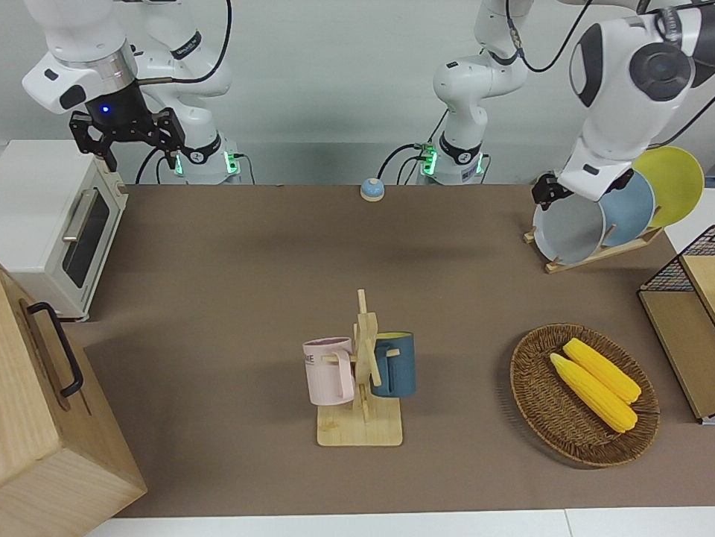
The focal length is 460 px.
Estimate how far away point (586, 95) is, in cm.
62.4
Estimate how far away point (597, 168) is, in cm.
65.7
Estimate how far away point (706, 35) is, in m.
0.57
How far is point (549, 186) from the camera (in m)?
0.77
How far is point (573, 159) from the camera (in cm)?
66.9
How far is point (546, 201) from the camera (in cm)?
81.6
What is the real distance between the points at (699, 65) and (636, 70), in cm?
12.8
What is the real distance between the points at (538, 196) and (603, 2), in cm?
31.5
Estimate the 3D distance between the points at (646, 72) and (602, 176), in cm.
15.7
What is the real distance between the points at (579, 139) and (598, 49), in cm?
12.2
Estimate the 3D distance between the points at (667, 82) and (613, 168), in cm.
14.4
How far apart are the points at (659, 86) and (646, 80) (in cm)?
1.5
